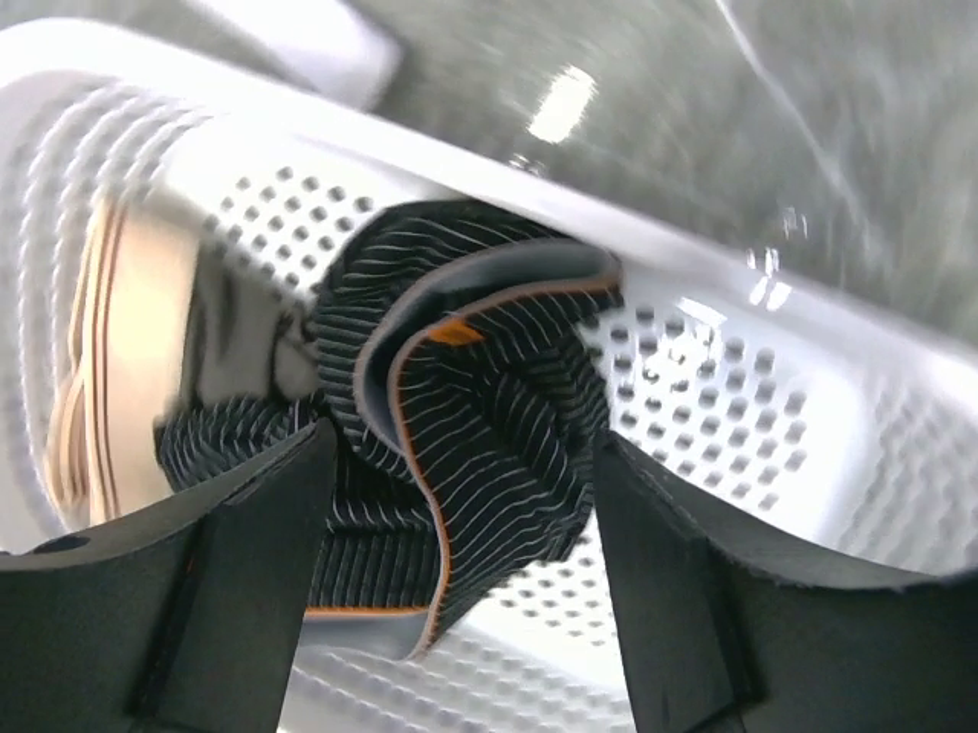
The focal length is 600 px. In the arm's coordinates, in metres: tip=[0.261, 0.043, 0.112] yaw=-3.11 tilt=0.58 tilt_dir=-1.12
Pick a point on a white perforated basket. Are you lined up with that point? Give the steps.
White perforated basket: at (803, 405)
Where the gripper would land: (514, 365)
Gap right in the image ≈ 0.102 m
Gap up in the image ≈ -0.021 m
Image right, in the arm's axes = (cos(yaw), sin(yaw)) = (cos(-3.11), sin(-3.11)) = (-1.000, -0.032)
Image up, in the arm's axes = (-sin(yaw), cos(yaw)) = (0.032, -1.000)
Move = gap right × image right + gap up × image up = 0.102 × (-1.000, -0.032) + (-0.021) × (0.032, -1.000) = (-0.103, 0.018) m
New position = tip + move = (0.261, 0.043) + (-0.103, 0.018) = (0.158, 0.061) m
Distance to move = √((-0.103)² + 0.018²) = 0.105 m
Lined up (within 0.02 m)? 0.105 ≥ 0.02, so no
